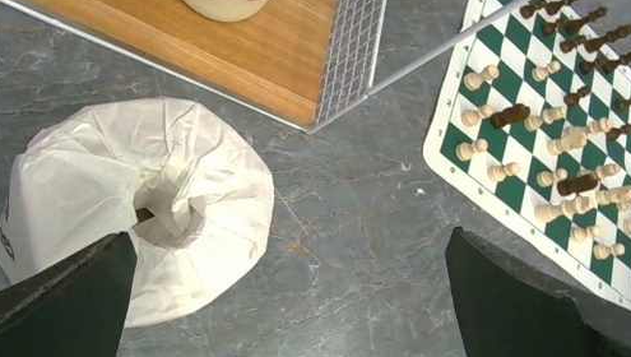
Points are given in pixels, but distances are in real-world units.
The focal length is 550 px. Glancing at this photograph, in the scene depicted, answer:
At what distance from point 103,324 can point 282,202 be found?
0.272m

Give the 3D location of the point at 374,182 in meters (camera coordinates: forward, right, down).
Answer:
(0.445, 0.047, 0.003)

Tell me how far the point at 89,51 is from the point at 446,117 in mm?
312

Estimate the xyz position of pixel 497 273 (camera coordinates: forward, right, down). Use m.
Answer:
(0.115, 0.038, 0.020)

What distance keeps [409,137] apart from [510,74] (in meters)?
0.176

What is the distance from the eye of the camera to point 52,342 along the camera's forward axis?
9.7 cm

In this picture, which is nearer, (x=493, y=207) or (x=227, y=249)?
(x=227, y=249)

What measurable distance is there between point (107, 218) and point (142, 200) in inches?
1.52

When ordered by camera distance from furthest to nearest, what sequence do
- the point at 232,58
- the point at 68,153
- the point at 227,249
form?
the point at 232,58 > the point at 227,249 > the point at 68,153

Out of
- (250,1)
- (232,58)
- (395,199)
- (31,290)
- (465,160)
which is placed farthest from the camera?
(465,160)

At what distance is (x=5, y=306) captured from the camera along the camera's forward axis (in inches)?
3.55

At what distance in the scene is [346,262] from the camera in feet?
1.348

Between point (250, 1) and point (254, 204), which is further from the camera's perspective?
point (250, 1)

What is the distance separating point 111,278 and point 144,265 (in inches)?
3.76

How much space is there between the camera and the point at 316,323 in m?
0.385

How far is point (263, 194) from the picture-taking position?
26.1 centimetres

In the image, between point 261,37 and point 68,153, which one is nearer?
point 68,153

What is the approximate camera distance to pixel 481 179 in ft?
1.689

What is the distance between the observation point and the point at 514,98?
0.576 metres

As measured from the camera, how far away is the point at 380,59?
485mm

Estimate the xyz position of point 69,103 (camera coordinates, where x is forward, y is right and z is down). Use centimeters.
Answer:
(33.0, -15.0, -4.6)

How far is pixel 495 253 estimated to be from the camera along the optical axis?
0.122 meters

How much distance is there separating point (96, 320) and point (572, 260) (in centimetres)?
54.0
